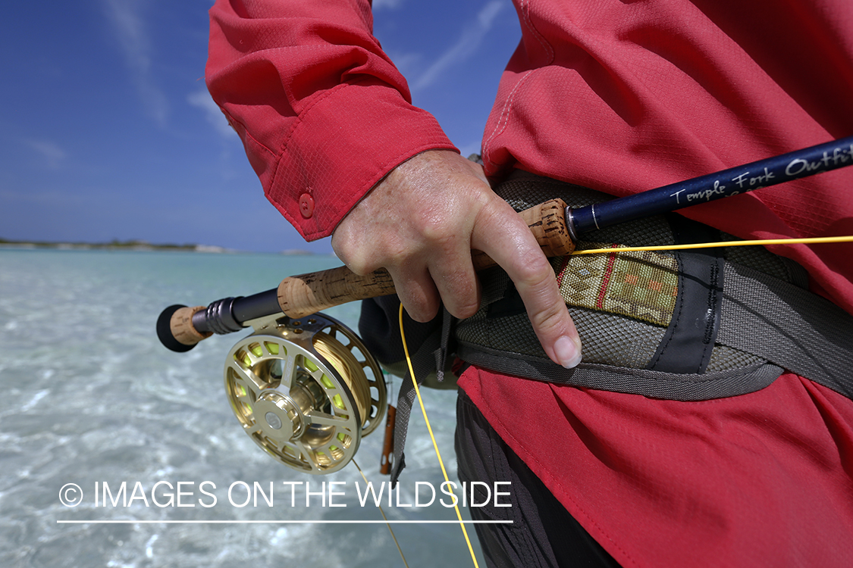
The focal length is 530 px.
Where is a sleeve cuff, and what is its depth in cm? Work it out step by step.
Position in the image: (346, 153)
Edges: (275, 206), (409, 104)
Size in the image = √((409 − 275)² + (206 − 104)²) = 168 px
Actual size ≈ 11.0 cm
Distance from the camera = focal length × actual size / size in the image = 530 × 11.0 / 168 = 34.7 cm
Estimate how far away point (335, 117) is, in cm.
34.6
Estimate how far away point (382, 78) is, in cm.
36.7
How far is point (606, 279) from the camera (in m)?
0.32
